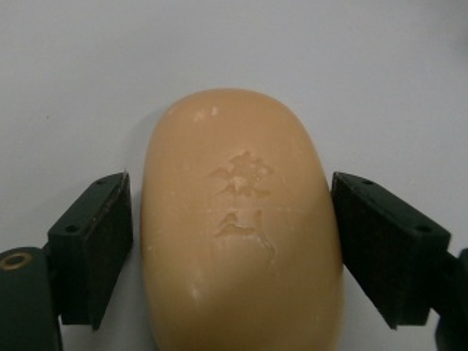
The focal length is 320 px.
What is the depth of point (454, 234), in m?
0.113
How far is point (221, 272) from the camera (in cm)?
6.9
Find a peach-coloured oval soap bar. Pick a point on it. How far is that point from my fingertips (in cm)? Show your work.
Where the fingertips would meet: pixel (224, 193), depth ≈ 11.2 cm
Peach-coloured oval soap bar: pixel (242, 247), depth ≈ 7.0 cm
Ahead = object depth - fingertip depth = 7.0 - 11.2 = -4.2 cm
Right of the fingertips ≈ 0.0 cm
Down from the fingertips ≈ 1.0 cm
Straight-line distance = √(ahead² + right² + down²) = √((-4.2)² + 0.0² + 1.0²) = 4.3 cm
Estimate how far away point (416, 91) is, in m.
0.138
